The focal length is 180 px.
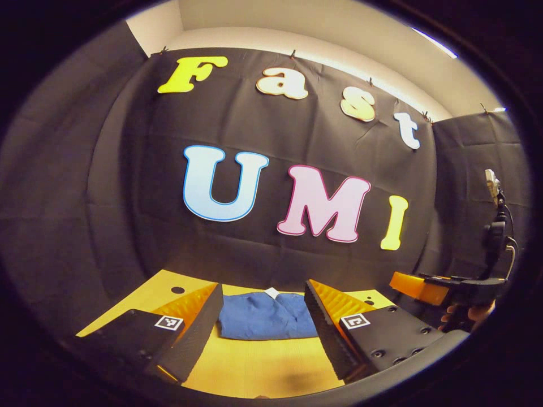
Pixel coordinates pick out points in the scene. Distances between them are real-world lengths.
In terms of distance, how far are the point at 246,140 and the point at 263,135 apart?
7.1cm

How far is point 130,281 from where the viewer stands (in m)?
0.607

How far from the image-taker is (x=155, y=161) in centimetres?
59.3

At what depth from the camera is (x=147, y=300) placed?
0.420 meters

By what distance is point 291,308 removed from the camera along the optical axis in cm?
57.8

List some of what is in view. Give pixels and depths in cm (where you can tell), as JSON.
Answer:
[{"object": "wooden counter", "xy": [250, 368]}, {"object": "blue garment", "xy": [265, 323], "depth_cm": 45.1}]

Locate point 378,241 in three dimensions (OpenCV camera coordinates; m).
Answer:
(0.536, 0.207, 0.768)

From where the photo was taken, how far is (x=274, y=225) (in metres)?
0.701

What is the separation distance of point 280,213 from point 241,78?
26.90 inches

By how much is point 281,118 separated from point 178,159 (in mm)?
446

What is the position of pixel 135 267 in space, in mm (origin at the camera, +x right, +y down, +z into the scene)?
(-644, 347, 629)

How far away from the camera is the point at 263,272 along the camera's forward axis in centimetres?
72.6

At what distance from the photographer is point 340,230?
2.409 ft

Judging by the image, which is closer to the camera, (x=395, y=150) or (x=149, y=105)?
(x=149, y=105)

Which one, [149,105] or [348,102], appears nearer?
[149,105]

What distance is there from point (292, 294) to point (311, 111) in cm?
88.6

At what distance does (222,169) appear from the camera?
2.104 feet
